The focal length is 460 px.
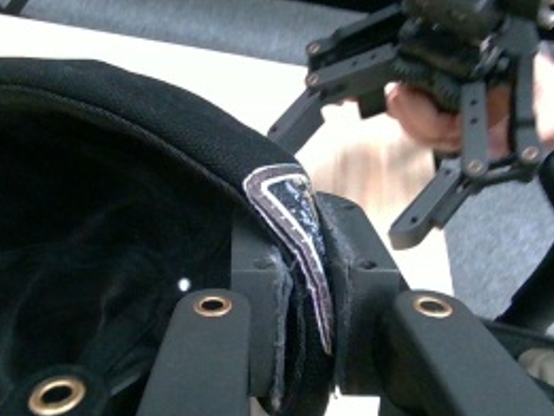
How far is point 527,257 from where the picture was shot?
1151mm

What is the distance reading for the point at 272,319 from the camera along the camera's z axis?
0.08 meters

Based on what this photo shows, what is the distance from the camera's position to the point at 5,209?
162 millimetres

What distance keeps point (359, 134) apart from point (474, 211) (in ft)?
3.10

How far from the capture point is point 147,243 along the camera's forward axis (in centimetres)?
17.7

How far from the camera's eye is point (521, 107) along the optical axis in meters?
0.21

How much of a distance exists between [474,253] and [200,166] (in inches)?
45.65

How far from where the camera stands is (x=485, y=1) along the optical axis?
205 mm

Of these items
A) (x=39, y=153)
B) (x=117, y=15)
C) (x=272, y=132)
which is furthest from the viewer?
(x=117, y=15)

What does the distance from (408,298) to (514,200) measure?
131.7 cm

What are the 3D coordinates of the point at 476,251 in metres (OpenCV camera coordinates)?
(0.479, 0.105, 1.135)

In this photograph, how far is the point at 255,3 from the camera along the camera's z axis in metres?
1.42

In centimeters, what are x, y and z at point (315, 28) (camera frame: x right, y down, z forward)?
(11.3, -54.2, 139.4)

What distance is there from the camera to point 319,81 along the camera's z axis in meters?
0.25

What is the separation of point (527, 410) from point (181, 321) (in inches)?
1.81

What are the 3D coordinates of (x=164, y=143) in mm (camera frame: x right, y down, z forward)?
(-22, -12, 88)

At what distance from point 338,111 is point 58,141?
10.36 inches

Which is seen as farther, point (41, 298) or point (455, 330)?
point (41, 298)

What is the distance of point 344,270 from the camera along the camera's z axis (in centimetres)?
8.5

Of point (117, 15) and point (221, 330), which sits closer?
point (221, 330)

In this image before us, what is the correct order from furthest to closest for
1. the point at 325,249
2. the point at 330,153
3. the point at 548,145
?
the point at 330,153, the point at 548,145, the point at 325,249

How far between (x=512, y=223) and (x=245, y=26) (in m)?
0.91

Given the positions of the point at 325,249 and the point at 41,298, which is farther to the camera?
the point at 41,298
